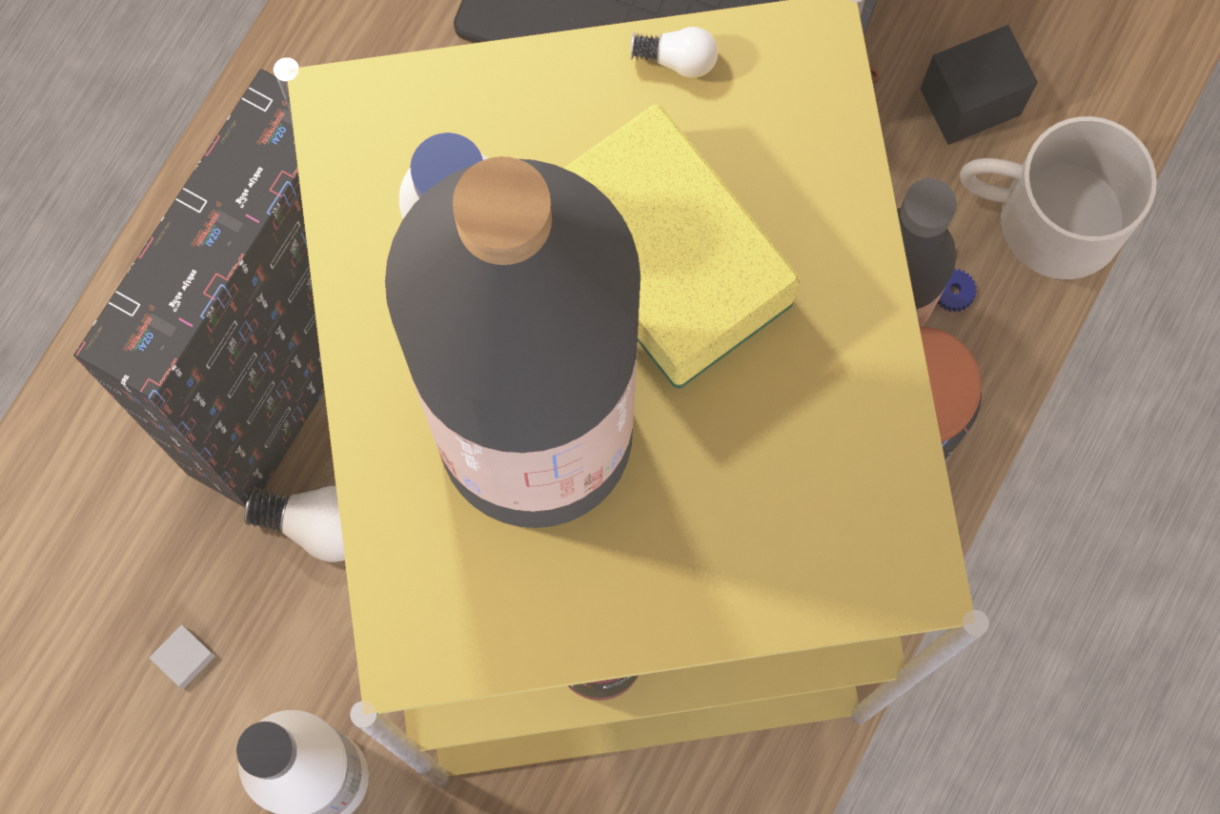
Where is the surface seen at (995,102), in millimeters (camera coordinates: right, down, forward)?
(258, -204, 1385)

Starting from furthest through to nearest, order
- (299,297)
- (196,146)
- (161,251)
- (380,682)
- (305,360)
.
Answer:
(196,146) > (305,360) > (299,297) > (161,251) > (380,682)

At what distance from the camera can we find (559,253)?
662 millimetres

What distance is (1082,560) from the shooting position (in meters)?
2.116

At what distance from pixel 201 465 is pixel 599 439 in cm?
52.1

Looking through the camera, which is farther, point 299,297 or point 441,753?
point 441,753

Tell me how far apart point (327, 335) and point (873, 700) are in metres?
0.449

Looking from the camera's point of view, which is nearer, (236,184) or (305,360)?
(236,184)

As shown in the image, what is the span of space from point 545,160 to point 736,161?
0.089 metres

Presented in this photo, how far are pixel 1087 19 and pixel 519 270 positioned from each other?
0.913 m

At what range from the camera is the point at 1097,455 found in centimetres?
214.2

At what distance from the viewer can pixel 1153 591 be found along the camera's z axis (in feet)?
6.917

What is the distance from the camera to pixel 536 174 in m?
0.636

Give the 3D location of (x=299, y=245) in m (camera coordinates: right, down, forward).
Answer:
(-0.176, -0.092, 1.174)

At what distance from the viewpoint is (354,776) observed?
125.5 centimetres

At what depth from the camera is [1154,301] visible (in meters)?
2.182

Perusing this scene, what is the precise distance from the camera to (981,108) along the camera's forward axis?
4.541ft
